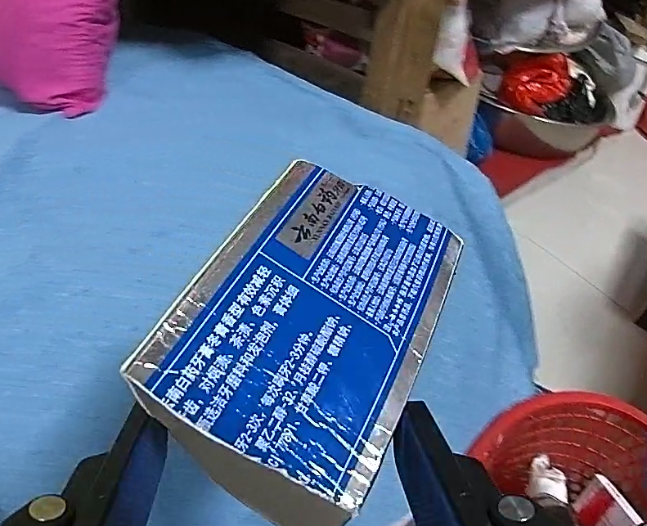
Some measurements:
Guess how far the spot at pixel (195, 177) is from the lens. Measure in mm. The depth is 395mm.
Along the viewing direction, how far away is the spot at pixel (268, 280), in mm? Approximately 118mm.
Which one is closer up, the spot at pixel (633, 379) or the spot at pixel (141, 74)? The spot at pixel (141, 74), I think.
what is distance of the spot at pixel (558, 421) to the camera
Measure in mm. Looks like 364mm.
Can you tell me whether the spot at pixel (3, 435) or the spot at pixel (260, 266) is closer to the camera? The spot at pixel (260, 266) is closer.
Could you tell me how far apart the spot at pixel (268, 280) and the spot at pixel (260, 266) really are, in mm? ~5mm
